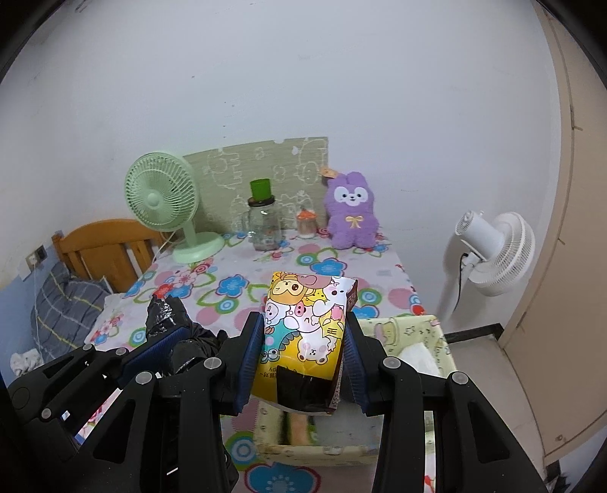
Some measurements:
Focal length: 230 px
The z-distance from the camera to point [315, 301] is 4.5 inches.
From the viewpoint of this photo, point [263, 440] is 5.9 inches away.
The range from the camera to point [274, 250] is 24.6 inches.
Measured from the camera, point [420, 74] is 18.0 inches away.
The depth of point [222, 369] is 2.9 inches.
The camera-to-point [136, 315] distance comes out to 16.7 inches.
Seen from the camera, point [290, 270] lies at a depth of 21.2 inches.
